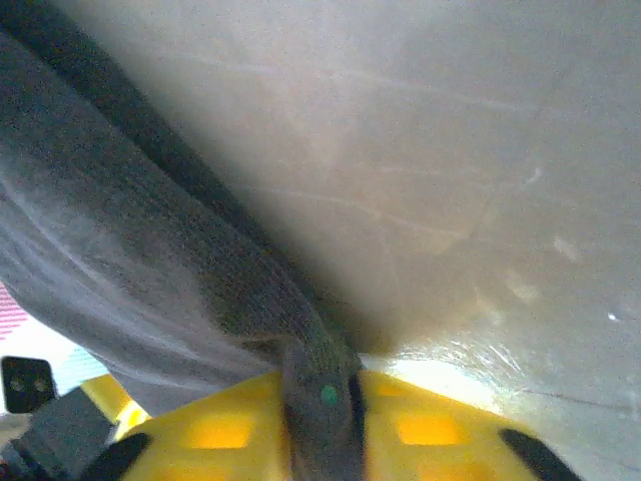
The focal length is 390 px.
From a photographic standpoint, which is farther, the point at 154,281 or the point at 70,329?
the point at 70,329

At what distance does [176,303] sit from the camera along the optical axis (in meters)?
0.096

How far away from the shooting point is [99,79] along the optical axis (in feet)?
0.254

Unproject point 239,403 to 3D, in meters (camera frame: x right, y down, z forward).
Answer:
(-0.014, 0.030, 0.073)

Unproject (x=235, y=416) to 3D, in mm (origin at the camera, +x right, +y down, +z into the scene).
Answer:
(-14, 31, 70)

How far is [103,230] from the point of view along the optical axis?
0.290 ft

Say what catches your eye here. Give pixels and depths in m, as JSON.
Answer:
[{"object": "dark fabric", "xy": [318, 385], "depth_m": 0.085}]

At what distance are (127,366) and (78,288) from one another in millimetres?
35

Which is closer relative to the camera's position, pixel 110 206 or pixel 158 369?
pixel 110 206

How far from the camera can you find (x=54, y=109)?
0.081 m

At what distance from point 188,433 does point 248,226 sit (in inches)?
1.70

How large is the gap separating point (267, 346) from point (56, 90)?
7.3 centimetres

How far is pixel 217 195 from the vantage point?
0.282 feet

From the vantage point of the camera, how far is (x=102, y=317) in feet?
0.434

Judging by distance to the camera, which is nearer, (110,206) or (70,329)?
(110,206)

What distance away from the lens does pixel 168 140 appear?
8.1 cm

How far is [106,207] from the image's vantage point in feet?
0.282

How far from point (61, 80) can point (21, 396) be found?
0.269m
